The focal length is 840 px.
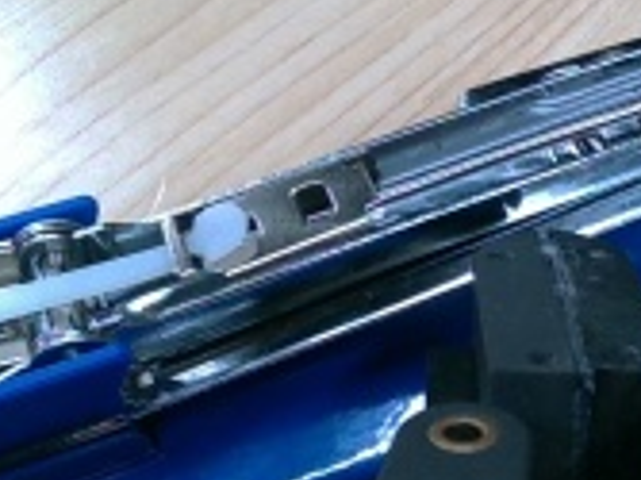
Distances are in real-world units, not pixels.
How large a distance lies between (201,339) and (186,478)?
0.018m

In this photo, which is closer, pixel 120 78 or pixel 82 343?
pixel 82 343

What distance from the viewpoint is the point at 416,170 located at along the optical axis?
106mm

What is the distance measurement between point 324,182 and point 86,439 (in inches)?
1.69

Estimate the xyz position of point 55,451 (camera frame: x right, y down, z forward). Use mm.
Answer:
(-32, 26, 107)

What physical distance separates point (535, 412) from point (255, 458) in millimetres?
49

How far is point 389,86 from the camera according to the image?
0.530 feet

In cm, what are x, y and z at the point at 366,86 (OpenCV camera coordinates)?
(0.9, -2.9, 16.2)

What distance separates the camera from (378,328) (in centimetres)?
10.5

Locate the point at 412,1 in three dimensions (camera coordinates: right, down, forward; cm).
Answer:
(2.0, -4.9, 17.6)

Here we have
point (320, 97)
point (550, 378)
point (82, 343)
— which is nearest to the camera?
point (550, 378)

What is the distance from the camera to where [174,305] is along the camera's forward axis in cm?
10.1

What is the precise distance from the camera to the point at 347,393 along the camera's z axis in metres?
0.110

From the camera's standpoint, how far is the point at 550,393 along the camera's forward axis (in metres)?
0.068

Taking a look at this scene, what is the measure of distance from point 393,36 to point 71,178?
0.067 metres

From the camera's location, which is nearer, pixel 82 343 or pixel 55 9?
pixel 82 343

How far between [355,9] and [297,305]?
0.302ft

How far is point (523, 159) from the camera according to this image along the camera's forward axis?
108 mm

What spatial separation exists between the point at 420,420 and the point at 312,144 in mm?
93

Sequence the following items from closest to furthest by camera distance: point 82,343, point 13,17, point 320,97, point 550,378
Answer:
point 550,378
point 82,343
point 320,97
point 13,17

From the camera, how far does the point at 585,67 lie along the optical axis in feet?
0.384

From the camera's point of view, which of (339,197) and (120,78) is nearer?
(339,197)

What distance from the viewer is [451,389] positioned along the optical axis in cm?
8.1
